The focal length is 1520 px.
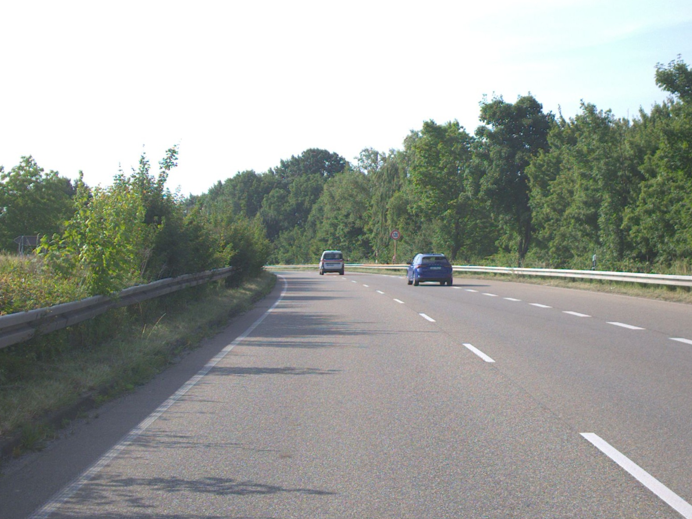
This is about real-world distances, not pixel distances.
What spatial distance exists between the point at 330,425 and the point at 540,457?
258 centimetres

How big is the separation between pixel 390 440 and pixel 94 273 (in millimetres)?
8399

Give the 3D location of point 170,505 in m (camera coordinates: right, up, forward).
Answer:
(-1.07, -1.49, 9.33)

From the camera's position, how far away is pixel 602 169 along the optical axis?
64.4 m

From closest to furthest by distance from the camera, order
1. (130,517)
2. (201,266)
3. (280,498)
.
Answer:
(130,517) < (280,498) < (201,266)

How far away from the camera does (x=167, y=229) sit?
28.7 m

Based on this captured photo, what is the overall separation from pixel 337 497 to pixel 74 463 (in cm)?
256

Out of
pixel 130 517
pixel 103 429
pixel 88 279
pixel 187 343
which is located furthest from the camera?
pixel 187 343

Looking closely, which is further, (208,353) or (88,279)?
(208,353)

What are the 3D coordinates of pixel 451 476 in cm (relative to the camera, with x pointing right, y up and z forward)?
(73, -149, 1052)

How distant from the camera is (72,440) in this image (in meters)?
12.5

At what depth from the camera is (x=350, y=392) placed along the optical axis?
16.5m

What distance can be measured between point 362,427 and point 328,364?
7549 millimetres

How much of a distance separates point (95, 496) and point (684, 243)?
151 feet

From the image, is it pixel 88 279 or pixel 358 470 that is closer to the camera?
pixel 358 470

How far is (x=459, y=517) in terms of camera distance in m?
8.87

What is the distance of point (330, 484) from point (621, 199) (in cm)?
5456

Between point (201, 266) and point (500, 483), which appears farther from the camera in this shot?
point (201, 266)

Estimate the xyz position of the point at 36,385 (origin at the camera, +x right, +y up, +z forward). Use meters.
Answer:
(-3.03, -1.23, 15.01)

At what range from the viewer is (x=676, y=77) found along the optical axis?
49.3 metres

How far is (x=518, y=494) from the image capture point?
974 centimetres

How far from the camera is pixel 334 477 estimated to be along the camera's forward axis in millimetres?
10486

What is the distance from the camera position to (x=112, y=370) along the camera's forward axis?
55.4ft
